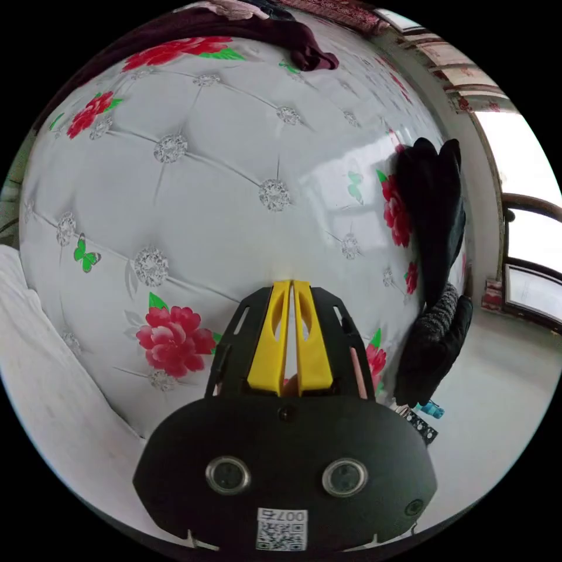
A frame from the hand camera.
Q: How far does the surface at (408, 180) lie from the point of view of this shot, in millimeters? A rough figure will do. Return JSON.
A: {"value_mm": 241}
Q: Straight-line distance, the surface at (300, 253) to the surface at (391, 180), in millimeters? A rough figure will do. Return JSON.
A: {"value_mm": 272}
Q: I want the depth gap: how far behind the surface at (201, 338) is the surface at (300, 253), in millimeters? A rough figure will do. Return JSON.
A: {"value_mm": 34}
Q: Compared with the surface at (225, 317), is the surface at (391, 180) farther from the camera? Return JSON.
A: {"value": true}
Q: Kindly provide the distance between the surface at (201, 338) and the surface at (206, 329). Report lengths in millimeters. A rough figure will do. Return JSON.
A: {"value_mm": 10}
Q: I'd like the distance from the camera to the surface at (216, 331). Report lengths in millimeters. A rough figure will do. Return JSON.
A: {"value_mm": 143}
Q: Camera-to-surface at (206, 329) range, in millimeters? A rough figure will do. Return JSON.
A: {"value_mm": 138}
